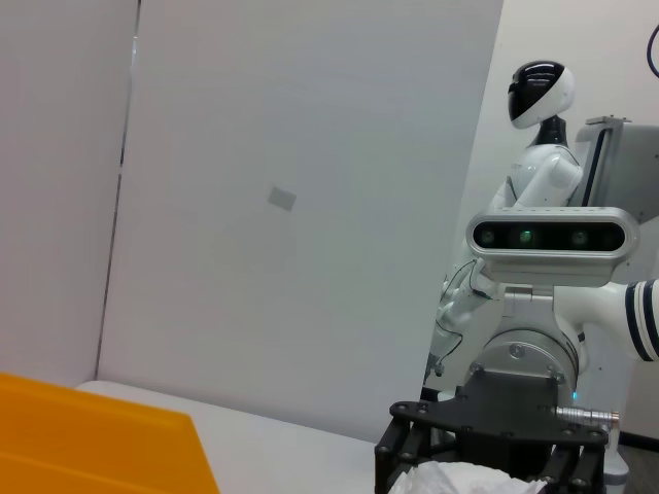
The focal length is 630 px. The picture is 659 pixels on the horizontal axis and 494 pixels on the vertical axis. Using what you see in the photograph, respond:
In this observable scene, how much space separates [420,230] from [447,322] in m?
1.22

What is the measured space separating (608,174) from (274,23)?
1364 mm

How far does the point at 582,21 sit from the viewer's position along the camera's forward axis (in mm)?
2211

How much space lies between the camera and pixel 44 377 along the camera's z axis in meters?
0.69

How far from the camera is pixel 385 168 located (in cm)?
71.4

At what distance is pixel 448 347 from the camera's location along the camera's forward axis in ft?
6.23

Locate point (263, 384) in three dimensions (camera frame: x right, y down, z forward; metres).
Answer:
(-0.073, 0.165, 0.768)

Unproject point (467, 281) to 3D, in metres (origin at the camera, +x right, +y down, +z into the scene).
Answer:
(0.428, 0.094, 1.850)

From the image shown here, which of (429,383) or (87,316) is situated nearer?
(87,316)

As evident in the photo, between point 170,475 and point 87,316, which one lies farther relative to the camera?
point 87,316

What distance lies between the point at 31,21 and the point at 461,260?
1.66 m

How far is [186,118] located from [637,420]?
228.8 centimetres

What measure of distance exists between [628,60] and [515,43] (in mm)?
393

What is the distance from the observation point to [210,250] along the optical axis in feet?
2.47

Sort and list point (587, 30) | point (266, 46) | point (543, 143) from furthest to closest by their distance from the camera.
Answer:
point (587, 30), point (543, 143), point (266, 46)

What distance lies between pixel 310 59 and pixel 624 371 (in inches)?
61.90

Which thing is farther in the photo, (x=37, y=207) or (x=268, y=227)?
(x=268, y=227)

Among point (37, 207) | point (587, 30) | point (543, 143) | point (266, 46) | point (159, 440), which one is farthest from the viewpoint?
point (587, 30)

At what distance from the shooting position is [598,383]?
1.88m

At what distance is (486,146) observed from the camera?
2333 millimetres

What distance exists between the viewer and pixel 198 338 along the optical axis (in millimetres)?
771

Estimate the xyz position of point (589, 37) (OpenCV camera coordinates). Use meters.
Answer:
(0.934, -0.744, 2.219)

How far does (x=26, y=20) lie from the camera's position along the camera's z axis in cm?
54.3
